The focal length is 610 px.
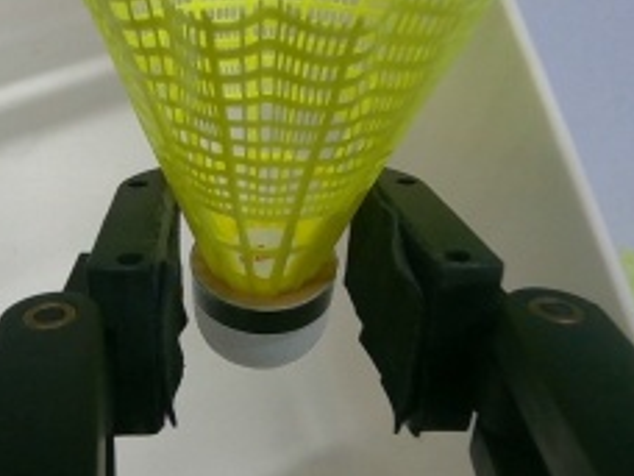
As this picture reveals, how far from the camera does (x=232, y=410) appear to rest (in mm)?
223

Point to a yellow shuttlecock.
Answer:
[276, 118]

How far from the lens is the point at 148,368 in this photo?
0.078 m

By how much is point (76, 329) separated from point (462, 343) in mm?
50

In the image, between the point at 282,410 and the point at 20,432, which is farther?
the point at 282,410

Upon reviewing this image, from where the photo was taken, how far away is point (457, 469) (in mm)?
249

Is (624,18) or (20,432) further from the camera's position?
(624,18)

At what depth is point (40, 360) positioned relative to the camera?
0.062 metres

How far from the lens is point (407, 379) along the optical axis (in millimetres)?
85

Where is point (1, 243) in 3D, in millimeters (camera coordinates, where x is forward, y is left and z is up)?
(204, 114, -2)

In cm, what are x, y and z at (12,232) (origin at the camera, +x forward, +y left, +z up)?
(20.5, 11.0, 0.2)

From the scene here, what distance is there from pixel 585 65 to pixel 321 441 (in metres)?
0.202

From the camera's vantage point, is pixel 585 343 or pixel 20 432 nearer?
pixel 20 432

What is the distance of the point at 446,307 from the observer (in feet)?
0.263

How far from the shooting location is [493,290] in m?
0.082

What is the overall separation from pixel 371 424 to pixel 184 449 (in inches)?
2.86

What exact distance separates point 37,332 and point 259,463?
17.4cm

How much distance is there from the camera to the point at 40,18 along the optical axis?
21.3 cm
